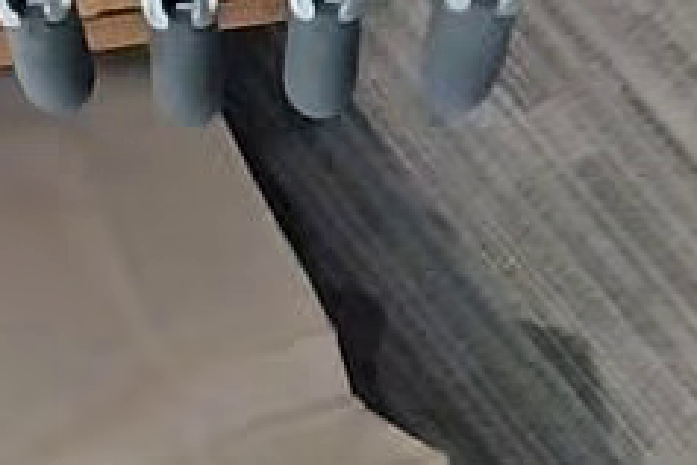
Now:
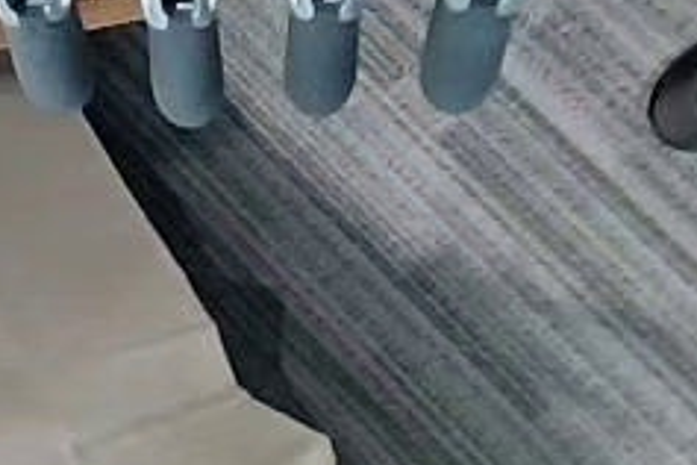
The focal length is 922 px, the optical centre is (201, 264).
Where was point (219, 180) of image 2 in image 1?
[336, 187]
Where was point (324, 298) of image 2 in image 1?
[431, 313]
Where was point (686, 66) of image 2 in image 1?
out of view
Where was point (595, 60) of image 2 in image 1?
out of view
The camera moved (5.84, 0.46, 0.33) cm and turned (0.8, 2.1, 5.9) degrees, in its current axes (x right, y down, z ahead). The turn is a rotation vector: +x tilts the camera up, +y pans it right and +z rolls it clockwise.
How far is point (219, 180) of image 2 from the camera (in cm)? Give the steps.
Same point in image 1: (336, 187)
Lens distortion: small
Corrected for the turn = (336, 187) rotated by (-0.8, -2.1, -5.9) degrees = (294, 189)
Disparity in x = 294 - 219 = 75 px
Pixels from centre = 294 - 201 = 93 px
Depth = (focal length · move right - pixels from centre · move ahead) / disparity = (922 · 5.84 - 93 · 0.33) / 75 = (5384.48 - 30.69) / 75 = 5353.79 / 75 = 71.4 cm
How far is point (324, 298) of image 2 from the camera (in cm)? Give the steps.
Same point in image 1: (431, 313)
Lens distortion: small
Corrected for the turn = (431, 313) rotated by (-0.8, -2.1, -5.9) degrees = (400, 303)
Disparity in x = 400 - 324 = 76 px
Pixels from centre = 400 - 201 = 199 px
Depth = (focal length · move right - pixels from centre · move ahead) / disparity = (922 · 5.84 - 199 · 0.33) / 76 = (5384.48 - 65.67) / 76 = 5318.81 / 76 = 70.0 cm
